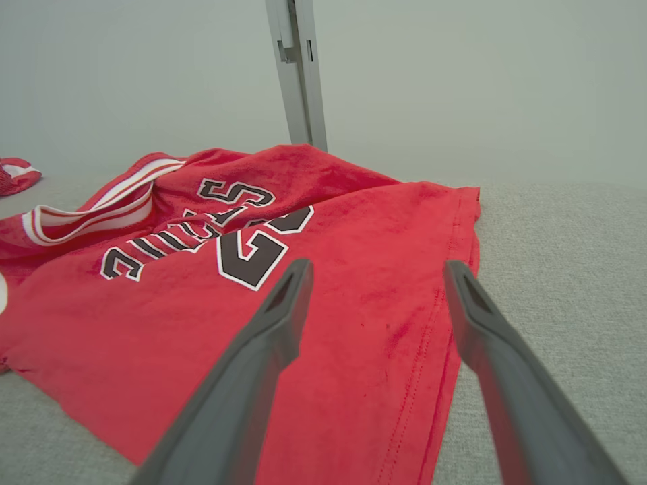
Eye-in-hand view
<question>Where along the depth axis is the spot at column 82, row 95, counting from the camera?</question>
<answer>Roughly 76.2 cm.</answer>
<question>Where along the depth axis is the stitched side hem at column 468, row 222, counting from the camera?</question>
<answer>Roughly 27.9 cm.</answer>
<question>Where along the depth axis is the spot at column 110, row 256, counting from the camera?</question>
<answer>Roughly 28.2 cm.</answer>
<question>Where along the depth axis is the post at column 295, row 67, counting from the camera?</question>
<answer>Roughly 64.6 cm.</answer>
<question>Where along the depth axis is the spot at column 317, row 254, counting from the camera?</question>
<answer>Roughly 26.3 cm.</answer>
